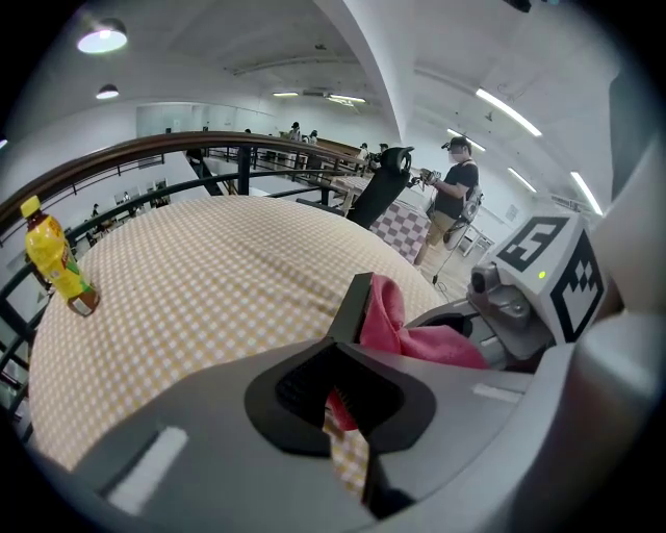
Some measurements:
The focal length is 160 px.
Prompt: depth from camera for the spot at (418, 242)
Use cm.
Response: About 137.5 centimetres.

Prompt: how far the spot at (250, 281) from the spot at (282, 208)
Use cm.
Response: About 36.4 centimetres.

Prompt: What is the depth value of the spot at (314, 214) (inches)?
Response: About 22.7 inches.

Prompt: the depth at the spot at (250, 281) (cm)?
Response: About 26.8 centimetres.

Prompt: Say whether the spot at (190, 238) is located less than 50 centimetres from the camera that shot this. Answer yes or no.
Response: Yes.

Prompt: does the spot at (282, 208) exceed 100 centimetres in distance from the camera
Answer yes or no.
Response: No.

